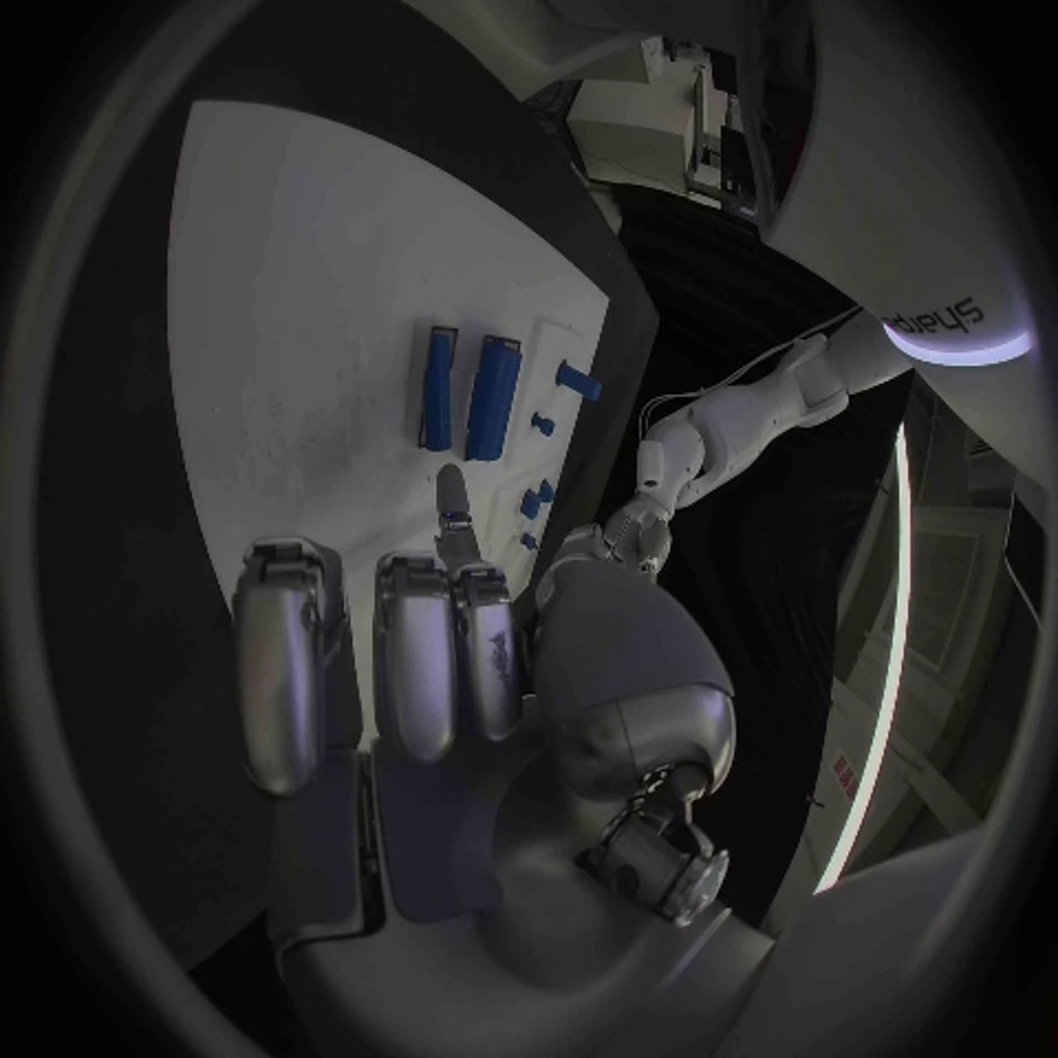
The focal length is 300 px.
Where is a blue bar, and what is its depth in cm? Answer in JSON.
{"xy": [501, 358], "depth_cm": 16.7}
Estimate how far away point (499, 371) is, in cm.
17.0
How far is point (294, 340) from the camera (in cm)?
8.9
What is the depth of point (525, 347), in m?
0.222
